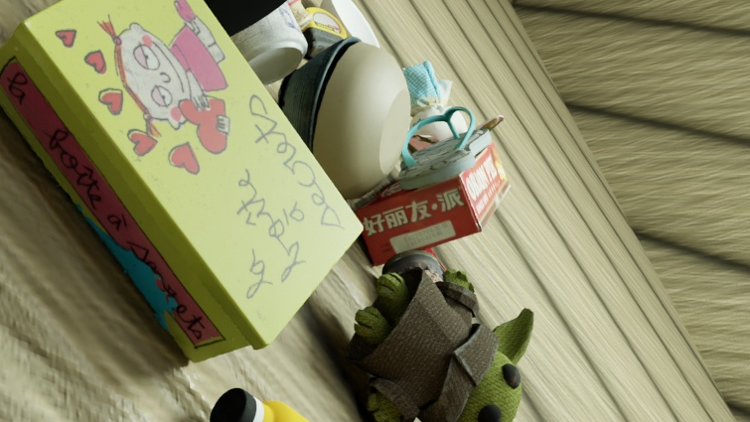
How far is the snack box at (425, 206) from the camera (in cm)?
95.7
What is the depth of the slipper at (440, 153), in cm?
92.9
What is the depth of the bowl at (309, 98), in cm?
86.5
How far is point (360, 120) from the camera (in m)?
0.83
